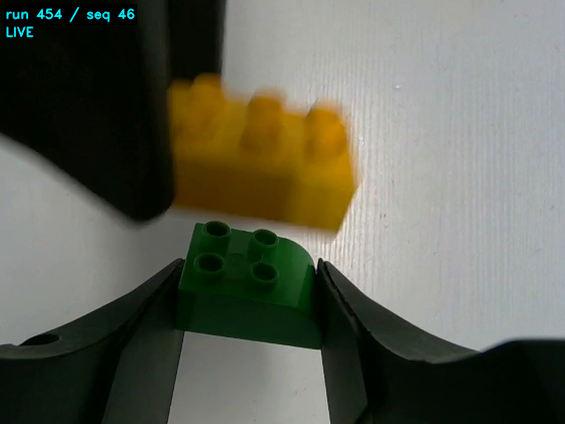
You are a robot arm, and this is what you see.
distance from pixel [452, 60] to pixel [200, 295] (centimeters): 26
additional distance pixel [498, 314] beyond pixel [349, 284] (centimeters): 17
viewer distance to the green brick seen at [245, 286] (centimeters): 12
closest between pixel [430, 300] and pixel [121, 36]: pixel [121, 36]
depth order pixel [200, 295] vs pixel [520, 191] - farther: pixel [520, 191]
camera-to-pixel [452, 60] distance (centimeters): 28
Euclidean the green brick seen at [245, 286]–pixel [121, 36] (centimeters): 8
